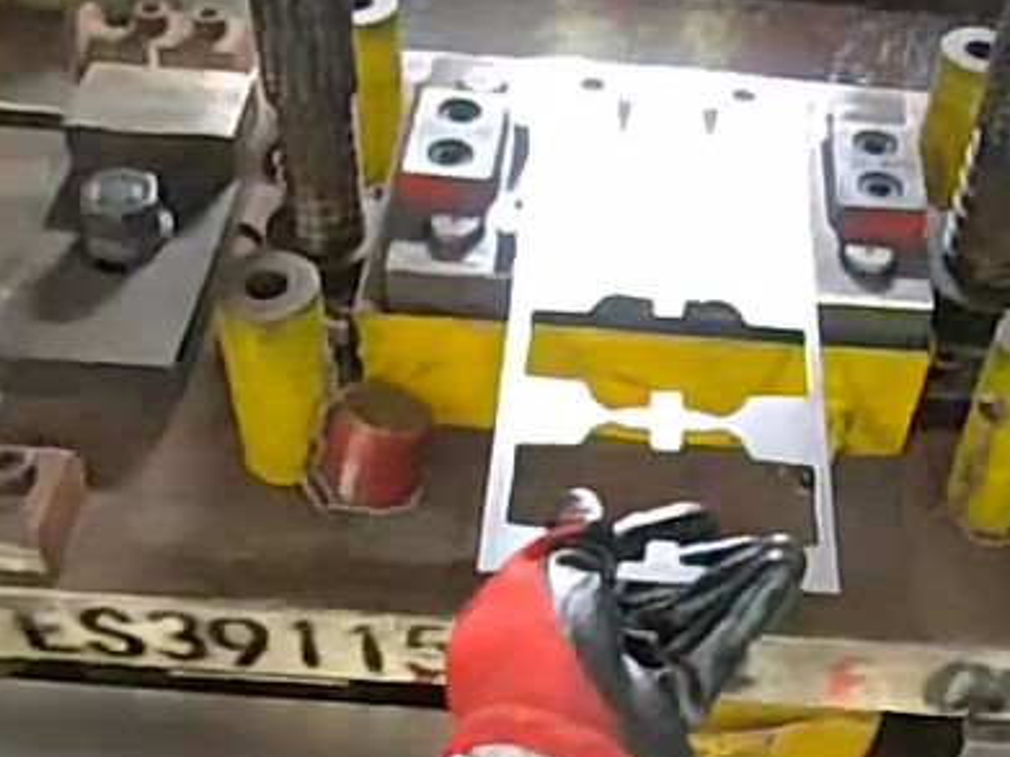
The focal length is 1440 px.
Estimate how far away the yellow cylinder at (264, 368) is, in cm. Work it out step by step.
Opposite edges: (259, 252), (295, 488)
Actual span ≈ 9.4 cm
Span in pixels = sqrt((295 - 259)^2 + (488 - 252)^2) = 239 px
Depth = focal length * actual span / span in pixels = 1440 * 9.4 / 239 = 56.6 cm
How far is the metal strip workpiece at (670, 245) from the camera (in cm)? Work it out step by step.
Opposite edges: (806, 96), (806, 590)
Actual span ≈ 20.0 cm
Span in pixels = 590 - 96 = 494 px
Depth = focal length * actual span / span in pixels = 1440 * 20.0 / 494 = 58.3 cm
